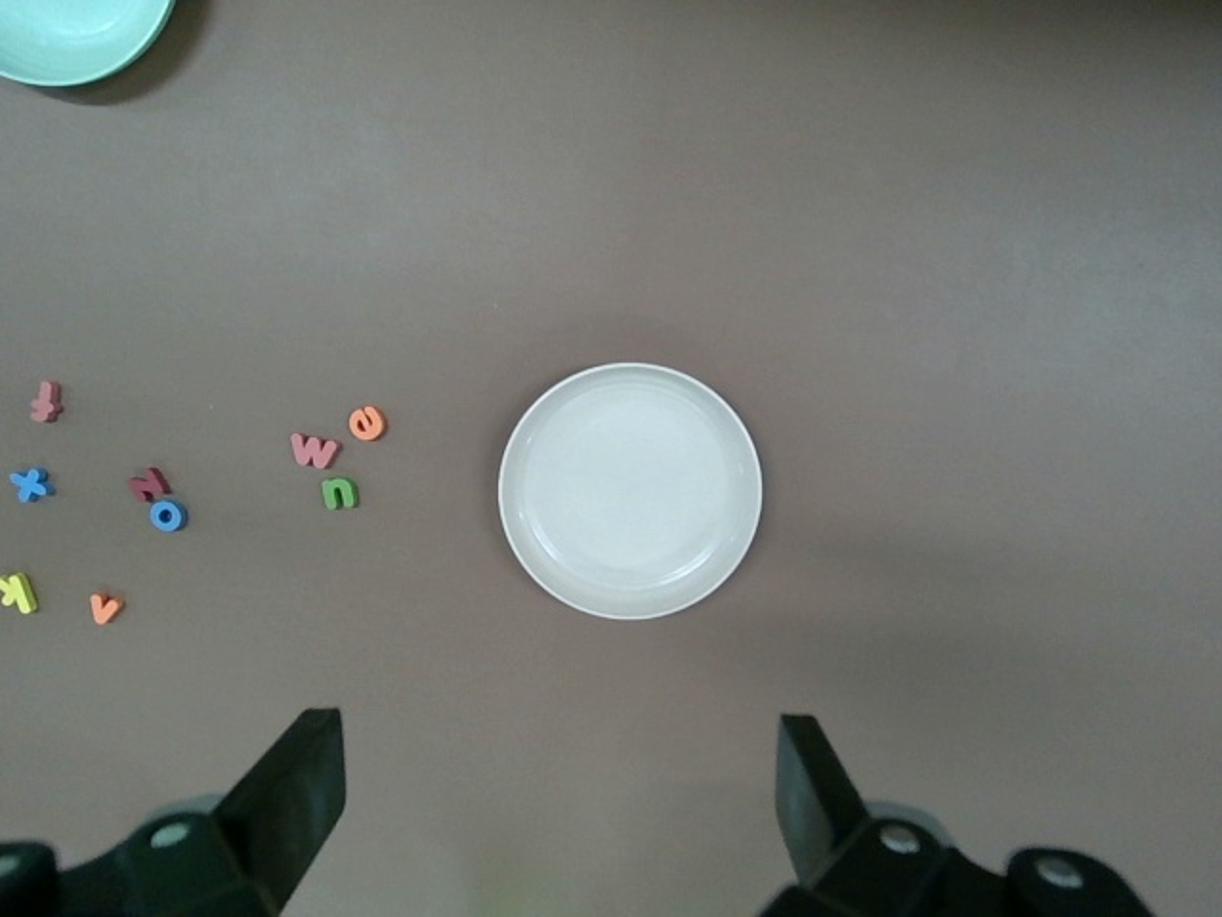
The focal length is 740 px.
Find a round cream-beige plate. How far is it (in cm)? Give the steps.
Position in the image: (631, 491)
Opposite edges: (497, 491), (762, 491)
Size in pixels = 762 - 497 = 265 px
Real size: about 20.0 cm
Depth = focal length * real size / size in pixels = 740 * 20.0 / 265 = 55.8 cm
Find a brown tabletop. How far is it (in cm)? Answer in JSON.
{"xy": [917, 230], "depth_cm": 54.1}
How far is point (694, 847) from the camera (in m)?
0.634
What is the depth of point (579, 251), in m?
0.551
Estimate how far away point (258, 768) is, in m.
0.122
